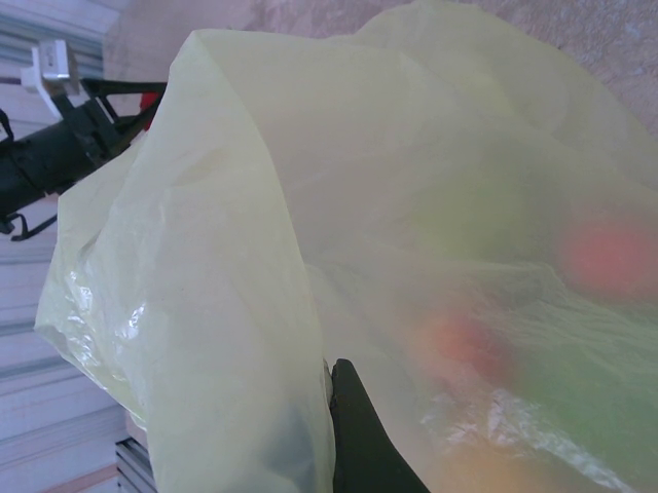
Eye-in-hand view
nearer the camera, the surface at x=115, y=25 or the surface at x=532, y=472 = The surface at x=532, y=472
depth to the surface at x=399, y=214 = 11.5 in
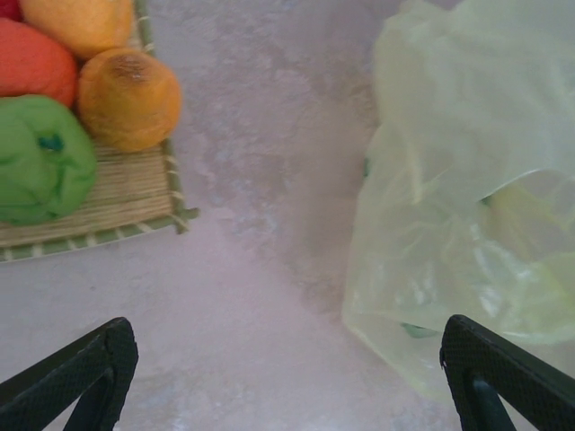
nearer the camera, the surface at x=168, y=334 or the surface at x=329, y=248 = The surface at x=168, y=334
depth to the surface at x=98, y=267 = 9.2 in
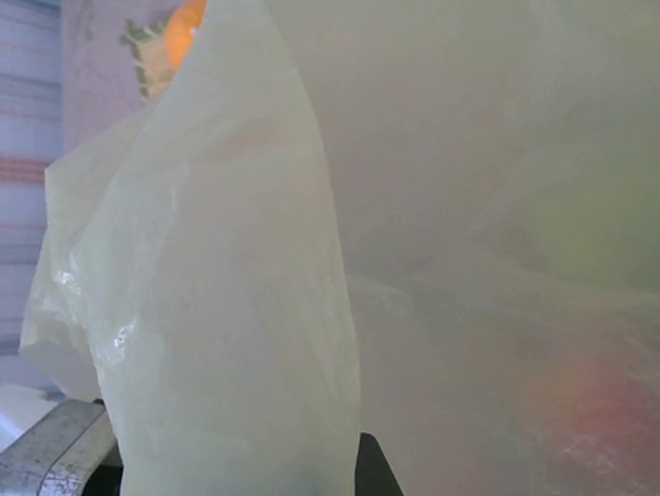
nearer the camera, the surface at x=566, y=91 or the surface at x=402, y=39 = The surface at x=566, y=91
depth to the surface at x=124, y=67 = 23.0 in
